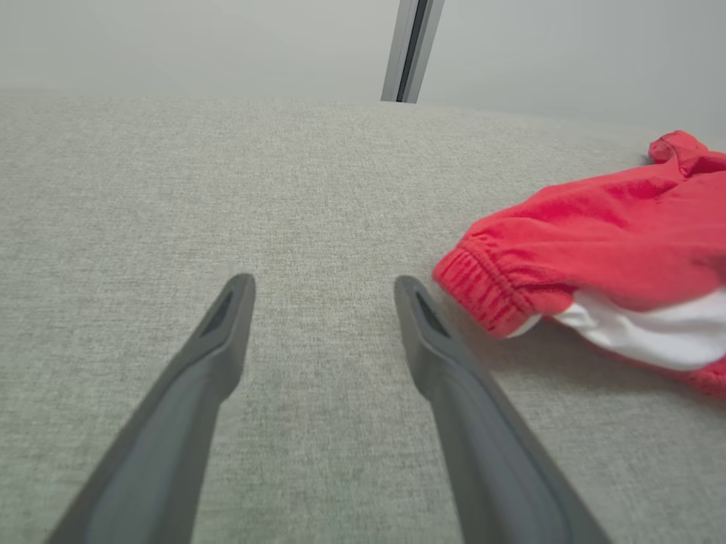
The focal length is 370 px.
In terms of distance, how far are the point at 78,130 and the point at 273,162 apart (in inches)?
5.59

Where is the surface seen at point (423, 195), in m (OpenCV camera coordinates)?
(0.037, -0.047, 0.228)

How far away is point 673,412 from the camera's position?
0.500 feet

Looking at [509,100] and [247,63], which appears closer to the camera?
[247,63]

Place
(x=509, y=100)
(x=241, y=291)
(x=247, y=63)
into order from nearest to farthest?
1. (x=241, y=291)
2. (x=247, y=63)
3. (x=509, y=100)

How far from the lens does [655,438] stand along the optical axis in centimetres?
14.4

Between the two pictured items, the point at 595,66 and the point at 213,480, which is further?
the point at 595,66

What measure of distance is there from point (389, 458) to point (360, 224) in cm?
11.6

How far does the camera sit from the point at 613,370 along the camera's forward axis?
0.160 metres

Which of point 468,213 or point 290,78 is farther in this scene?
point 290,78

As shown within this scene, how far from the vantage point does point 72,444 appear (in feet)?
0.357

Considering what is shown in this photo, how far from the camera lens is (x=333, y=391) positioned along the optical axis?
13.4cm

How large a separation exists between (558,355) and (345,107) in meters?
0.270

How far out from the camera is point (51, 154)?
21.1 centimetres

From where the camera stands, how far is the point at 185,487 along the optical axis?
0.204 ft

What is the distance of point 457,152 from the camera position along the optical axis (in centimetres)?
28.1

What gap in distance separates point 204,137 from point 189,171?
5.0cm

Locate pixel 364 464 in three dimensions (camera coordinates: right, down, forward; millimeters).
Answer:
(0, 62, 121)

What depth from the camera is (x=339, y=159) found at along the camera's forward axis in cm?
24.9

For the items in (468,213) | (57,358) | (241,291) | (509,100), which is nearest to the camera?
(241,291)

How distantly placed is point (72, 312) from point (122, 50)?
58.5 cm

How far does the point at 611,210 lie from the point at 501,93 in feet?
1.940

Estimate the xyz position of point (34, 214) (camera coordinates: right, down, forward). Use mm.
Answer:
(-164, -28, 170)
